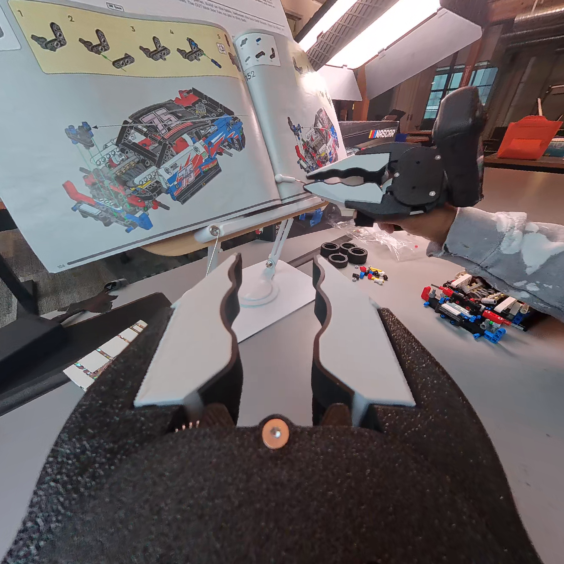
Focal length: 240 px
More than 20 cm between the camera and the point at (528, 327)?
Yes.
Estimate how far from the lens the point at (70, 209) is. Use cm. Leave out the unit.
19.6
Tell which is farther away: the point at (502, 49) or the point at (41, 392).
point at (502, 49)
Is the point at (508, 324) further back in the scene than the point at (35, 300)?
No.
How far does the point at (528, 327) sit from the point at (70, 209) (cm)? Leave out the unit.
57.5
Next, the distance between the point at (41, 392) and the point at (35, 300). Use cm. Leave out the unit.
181.0
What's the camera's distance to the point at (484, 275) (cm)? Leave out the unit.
30.3
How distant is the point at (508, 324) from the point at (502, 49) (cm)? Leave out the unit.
756.9
